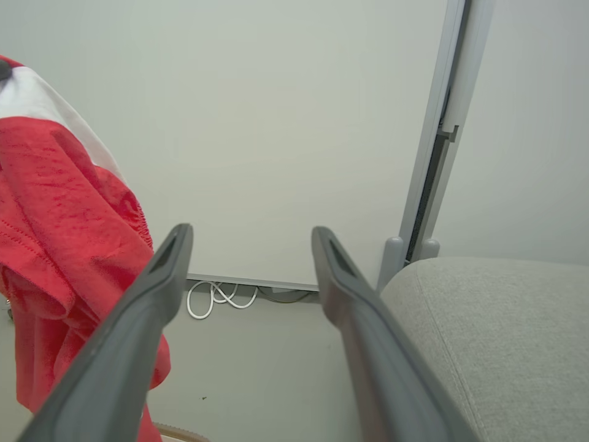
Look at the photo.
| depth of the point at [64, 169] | 147 mm |
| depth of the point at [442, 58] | 585 mm |
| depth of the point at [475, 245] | 756 mm |
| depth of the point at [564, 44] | 564 mm |
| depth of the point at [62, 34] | 566 mm |
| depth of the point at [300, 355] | 708 mm |
